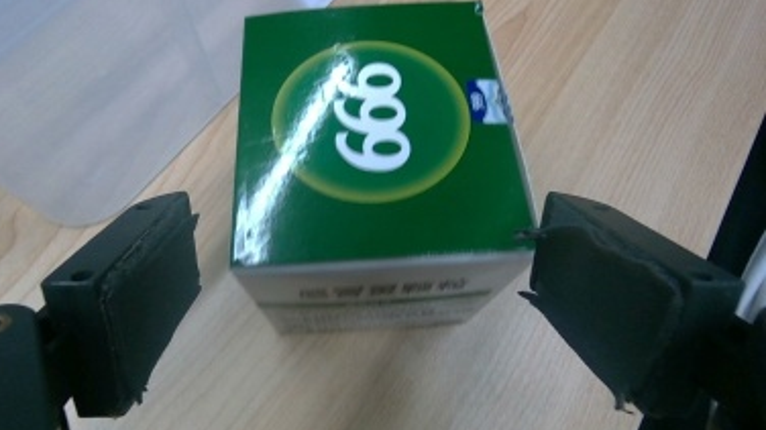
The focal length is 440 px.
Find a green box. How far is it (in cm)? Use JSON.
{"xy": [384, 206], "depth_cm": 11.0}
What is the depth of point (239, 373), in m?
0.17
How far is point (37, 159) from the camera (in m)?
0.17
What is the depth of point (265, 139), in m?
0.12
